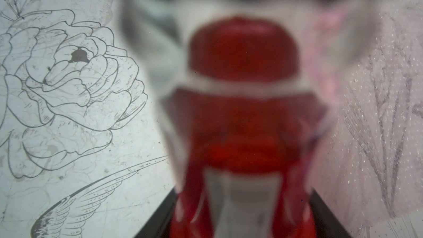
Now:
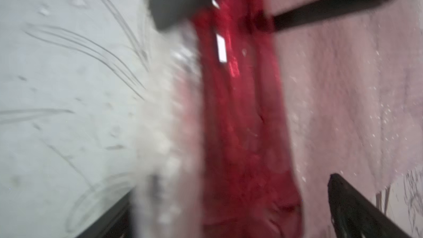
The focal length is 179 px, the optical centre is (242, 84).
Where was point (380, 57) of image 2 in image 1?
[374, 75]
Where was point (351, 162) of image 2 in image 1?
[352, 165]
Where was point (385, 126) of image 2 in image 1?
[385, 131]
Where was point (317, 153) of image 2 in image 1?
[319, 161]
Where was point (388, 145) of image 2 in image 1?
[391, 146]
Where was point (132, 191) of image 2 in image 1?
moved
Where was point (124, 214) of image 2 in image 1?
on the gripper
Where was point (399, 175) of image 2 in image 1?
[406, 170]
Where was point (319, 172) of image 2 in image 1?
[323, 174]
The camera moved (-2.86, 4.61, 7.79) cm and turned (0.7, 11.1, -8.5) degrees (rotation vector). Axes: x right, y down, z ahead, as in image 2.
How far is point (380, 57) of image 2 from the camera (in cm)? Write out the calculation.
Match in image 1: (374, 75)
Lens distortion: small
Without the rotation = (374, 75) rotated by (-0.7, -11.1, 8.5) degrees = (326, 93)
Disparity in x = 326 - 380 = -54 px
Pixels from centre = 326 - 242 = 84 px
Depth = (focal length · move right - pixels from centre · move ahead) / disparity = (179 · (-2.86) - 84 · 7.79) / (-54) = (-511.94 - 654.36) / (-54) = -1166.3 / (-54) = 21.6 cm
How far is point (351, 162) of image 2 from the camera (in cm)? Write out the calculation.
Match in image 1: (352, 165)
Lens distortion: small, but non-square pixels can throw off triangulation
Depth by eye ≈ 17.9 cm
